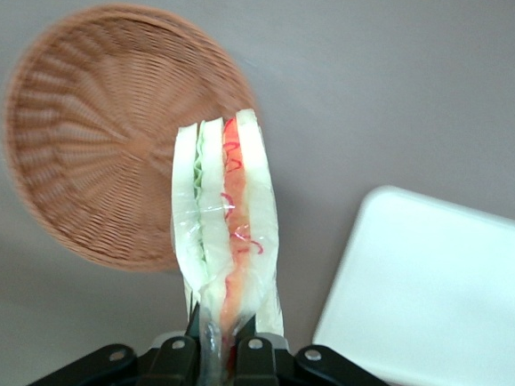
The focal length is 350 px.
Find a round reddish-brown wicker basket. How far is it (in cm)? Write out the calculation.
Location: (103, 90)
Edge pixels: (59, 241), (171, 14)
Apparent size = √((171 − 59)² + (241 − 14)²) = 253 px
Physical size ≈ 28.5 cm
Depth = focal length × physical size / apparent size = 350 × 28.5 / 253 = 39.4 cm
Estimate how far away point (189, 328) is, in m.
0.130
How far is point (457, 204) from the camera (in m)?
0.446
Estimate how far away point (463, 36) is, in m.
0.399
